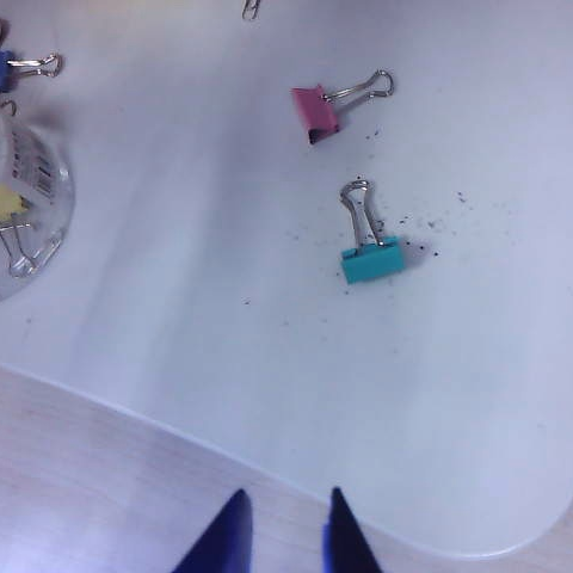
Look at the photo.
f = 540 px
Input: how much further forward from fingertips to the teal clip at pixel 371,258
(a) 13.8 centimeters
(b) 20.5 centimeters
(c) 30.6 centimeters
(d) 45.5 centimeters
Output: a
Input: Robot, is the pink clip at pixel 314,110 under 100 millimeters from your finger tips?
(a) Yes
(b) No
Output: b
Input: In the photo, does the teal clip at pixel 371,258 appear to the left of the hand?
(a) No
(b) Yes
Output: a
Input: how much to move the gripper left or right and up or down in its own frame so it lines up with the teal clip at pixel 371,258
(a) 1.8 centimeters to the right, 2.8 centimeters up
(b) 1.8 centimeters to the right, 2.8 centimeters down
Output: b
